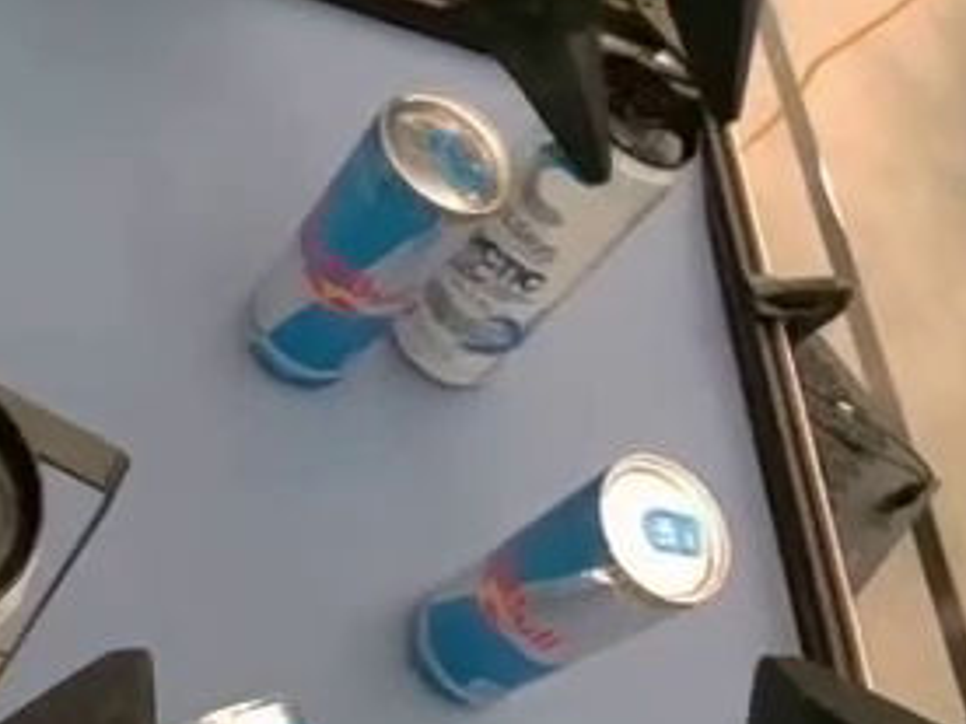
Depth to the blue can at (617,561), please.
around 0.352 m

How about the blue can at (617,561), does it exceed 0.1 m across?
nope

